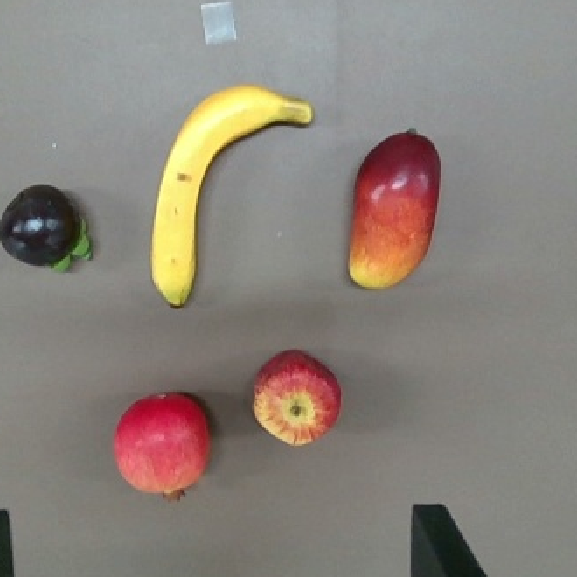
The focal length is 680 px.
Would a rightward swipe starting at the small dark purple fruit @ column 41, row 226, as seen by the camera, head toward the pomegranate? yes
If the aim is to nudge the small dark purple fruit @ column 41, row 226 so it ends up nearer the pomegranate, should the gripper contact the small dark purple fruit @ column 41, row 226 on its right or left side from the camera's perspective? left
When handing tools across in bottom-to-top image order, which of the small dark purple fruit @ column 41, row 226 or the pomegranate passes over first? the pomegranate
